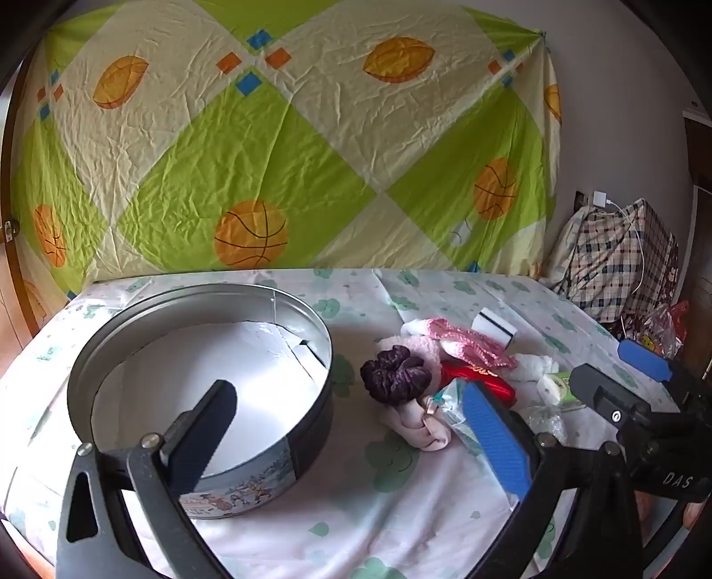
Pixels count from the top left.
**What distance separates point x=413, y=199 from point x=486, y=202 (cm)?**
19.2 centimeters

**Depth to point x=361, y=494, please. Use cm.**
17.0 centimeters

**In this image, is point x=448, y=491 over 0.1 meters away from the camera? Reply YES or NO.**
YES

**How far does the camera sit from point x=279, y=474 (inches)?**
6.0 inches

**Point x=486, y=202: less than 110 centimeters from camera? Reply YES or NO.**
YES

